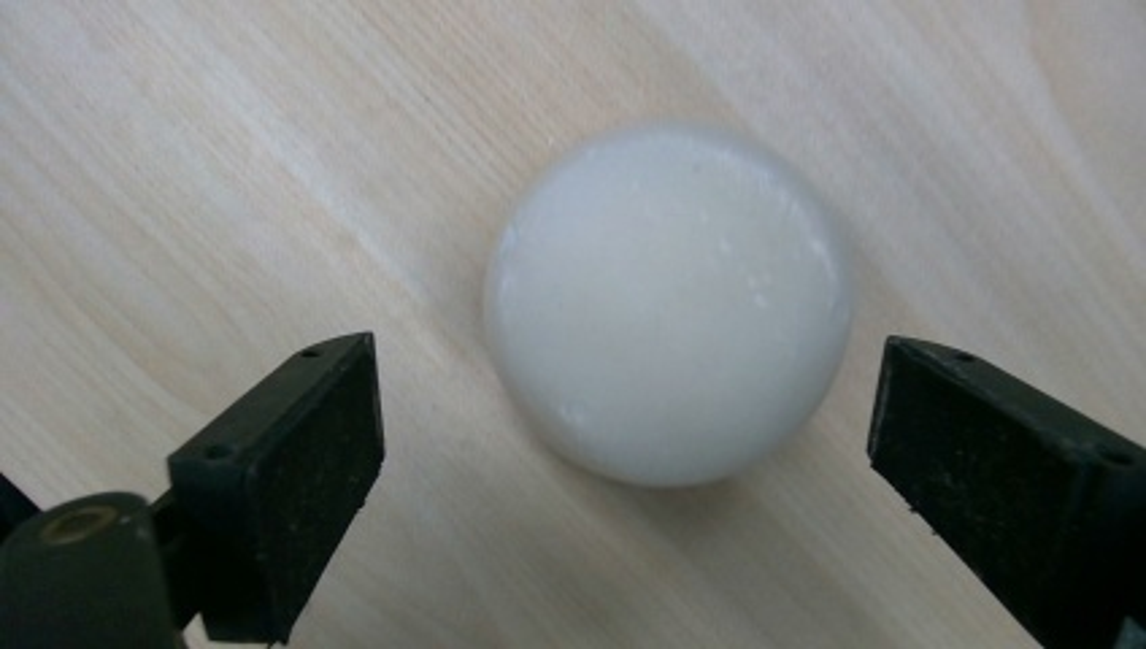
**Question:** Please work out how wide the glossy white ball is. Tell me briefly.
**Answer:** 6.2 cm wide.

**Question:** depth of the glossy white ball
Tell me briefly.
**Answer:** About 10.0 cm.

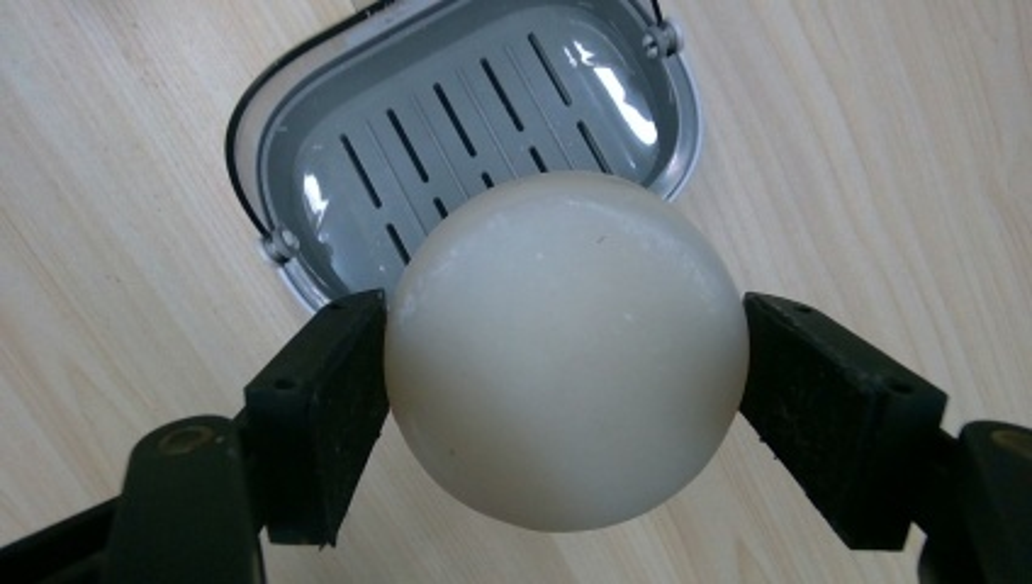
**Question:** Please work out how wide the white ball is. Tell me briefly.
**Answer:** 5.8 cm wide.

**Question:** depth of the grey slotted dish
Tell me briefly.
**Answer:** About 18.1 cm.

